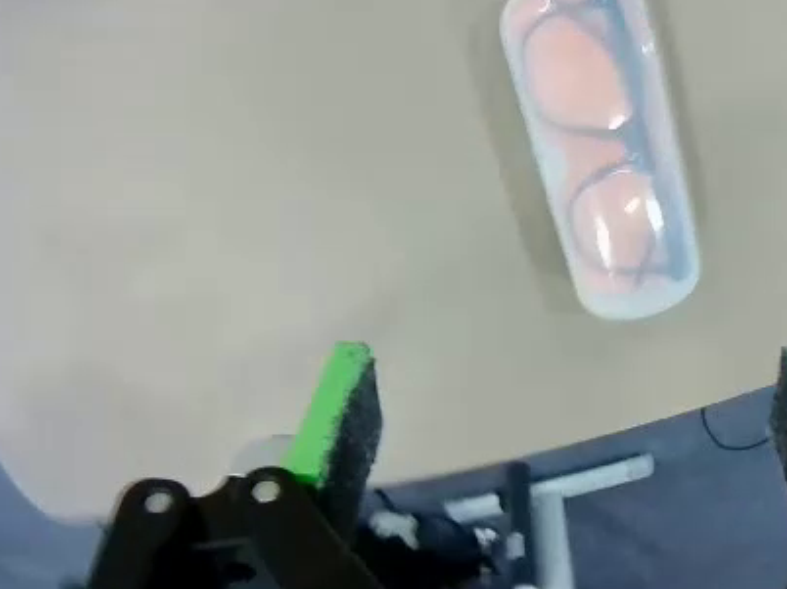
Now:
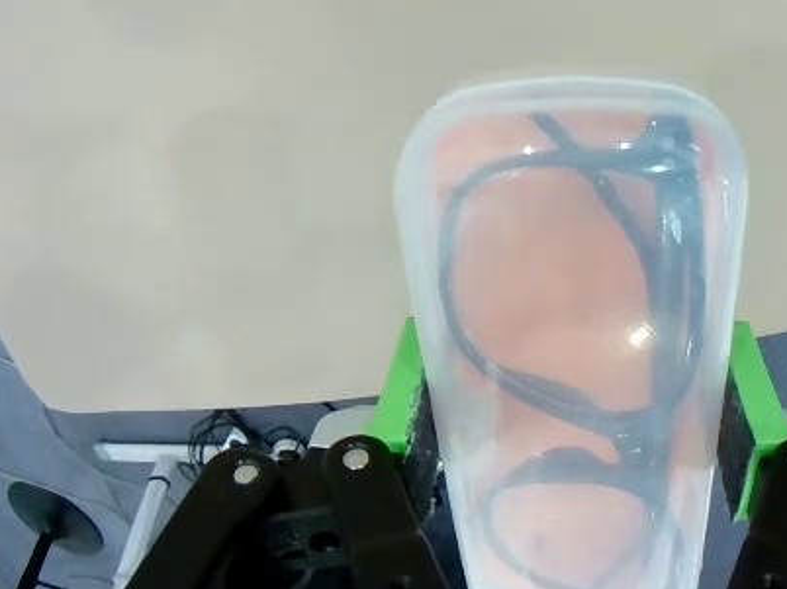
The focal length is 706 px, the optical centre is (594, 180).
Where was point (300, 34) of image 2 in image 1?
[210, 138]
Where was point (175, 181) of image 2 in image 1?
[122, 297]
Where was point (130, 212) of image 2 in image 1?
[87, 331]
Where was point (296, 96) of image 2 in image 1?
[218, 201]
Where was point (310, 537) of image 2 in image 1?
on the gripper
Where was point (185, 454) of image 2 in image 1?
hidden
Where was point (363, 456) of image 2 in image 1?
on the gripper
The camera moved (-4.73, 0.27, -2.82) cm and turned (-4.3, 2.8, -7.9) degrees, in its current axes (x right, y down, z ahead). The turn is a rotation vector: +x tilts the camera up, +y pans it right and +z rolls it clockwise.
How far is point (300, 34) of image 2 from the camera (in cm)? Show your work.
Same point in image 1: (210, 138)
Lens distortion: too large to triangulate
Estimated depth ≈ 31.2 cm
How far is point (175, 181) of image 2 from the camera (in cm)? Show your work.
Same point in image 1: (122, 297)
Lens distortion: too large to triangulate
Estimated depth ≈ 33.4 cm
